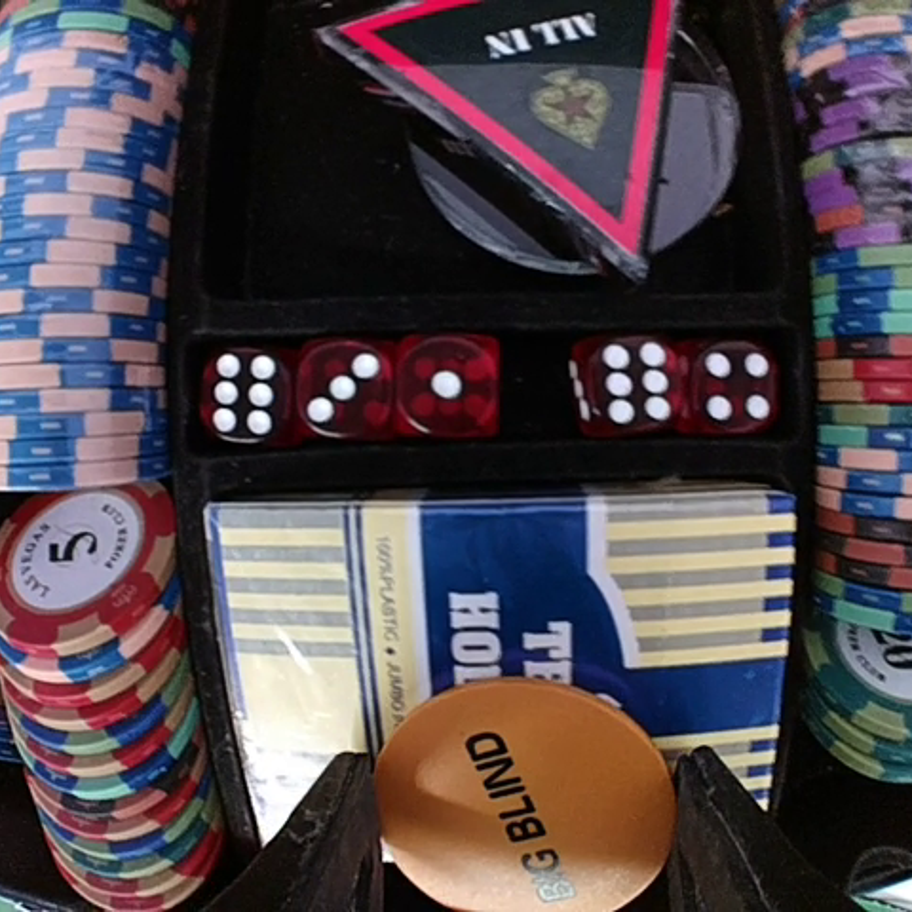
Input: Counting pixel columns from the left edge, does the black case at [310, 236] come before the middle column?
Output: Yes.
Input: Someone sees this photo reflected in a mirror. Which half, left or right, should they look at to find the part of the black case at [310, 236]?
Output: Right.
